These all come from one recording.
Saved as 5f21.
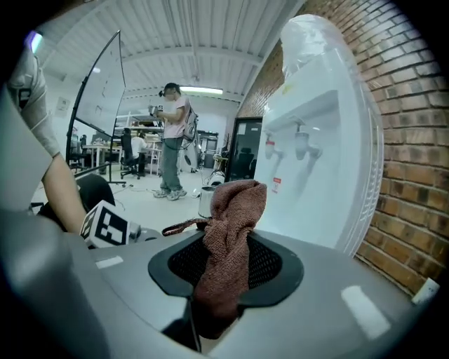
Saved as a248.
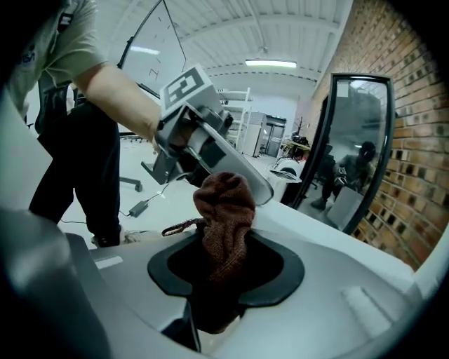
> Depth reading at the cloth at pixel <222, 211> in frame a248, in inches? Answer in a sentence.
The range from the camera to the cloth at pixel <222, 211> in frame a248 is 3.5 inches.
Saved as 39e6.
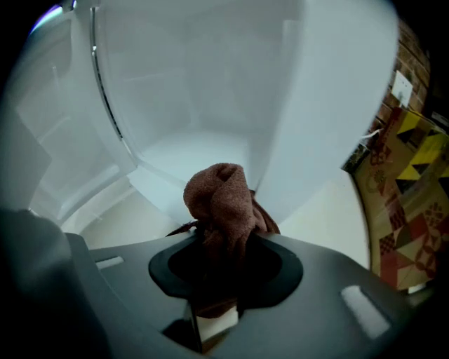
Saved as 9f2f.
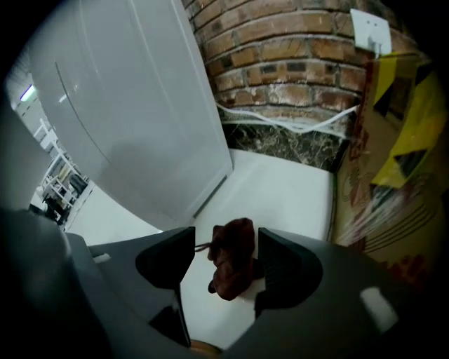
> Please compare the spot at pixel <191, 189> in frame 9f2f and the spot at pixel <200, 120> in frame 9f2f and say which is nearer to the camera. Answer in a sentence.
In the comparison between the spot at pixel <191, 189> in frame 9f2f and the spot at pixel <200, 120> in frame 9f2f, the closer to the camera is the spot at pixel <200, 120> in frame 9f2f.
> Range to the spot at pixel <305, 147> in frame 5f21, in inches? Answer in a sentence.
The distance between the lens and the spot at pixel <305, 147> in frame 5f21 is 5.9 inches.
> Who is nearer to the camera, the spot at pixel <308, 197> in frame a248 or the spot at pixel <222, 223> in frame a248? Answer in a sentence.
Of the two, the spot at pixel <308, 197> in frame a248 and the spot at pixel <222, 223> in frame a248, the one nearest the camera is the spot at pixel <222, 223> in frame a248.
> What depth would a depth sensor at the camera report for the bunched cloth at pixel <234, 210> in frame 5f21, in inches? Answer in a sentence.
Judging by eye, the bunched cloth at pixel <234, 210> in frame 5f21 is 3.7 inches from the camera.
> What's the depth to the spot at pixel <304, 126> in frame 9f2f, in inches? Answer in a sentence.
The spot at pixel <304, 126> in frame 9f2f appears at a camera distance of 9.3 inches.
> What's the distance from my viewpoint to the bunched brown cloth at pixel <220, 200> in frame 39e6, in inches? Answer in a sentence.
The camera sees the bunched brown cloth at pixel <220, 200> in frame 39e6 at a depth of 3.2 inches.
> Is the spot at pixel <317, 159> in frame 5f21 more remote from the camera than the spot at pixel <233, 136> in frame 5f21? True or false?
false
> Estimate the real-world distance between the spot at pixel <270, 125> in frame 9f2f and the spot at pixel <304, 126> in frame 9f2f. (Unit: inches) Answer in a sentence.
The distance from the spot at pixel <270, 125> in frame 9f2f to the spot at pixel <304, 126> in frame 9f2f is 4.0 inches.
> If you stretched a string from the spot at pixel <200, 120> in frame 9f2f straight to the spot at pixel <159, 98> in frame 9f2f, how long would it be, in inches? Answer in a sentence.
distance from the spot at pixel <200, 120> in frame 9f2f to the spot at pixel <159, 98> in frame 9f2f is roughly 3.7 inches
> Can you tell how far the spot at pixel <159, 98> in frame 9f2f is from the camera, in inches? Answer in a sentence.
Judging by eye, the spot at pixel <159, 98> in frame 9f2f is 5.0 inches from the camera.
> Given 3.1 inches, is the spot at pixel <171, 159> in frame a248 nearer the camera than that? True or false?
false
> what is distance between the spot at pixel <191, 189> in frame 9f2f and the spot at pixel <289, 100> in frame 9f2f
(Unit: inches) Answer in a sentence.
The actual distance between the spot at pixel <191, 189> in frame 9f2f and the spot at pixel <289, 100> in frame 9f2f is close to 13.6 inches.
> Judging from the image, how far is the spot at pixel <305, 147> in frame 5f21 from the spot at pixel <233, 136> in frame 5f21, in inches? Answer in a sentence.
The estimated distance from the spot at pixel <233, 136> in frame 5f21 to the spot at pixel <305, 147> in frame 5f21 is 34.3 inches.
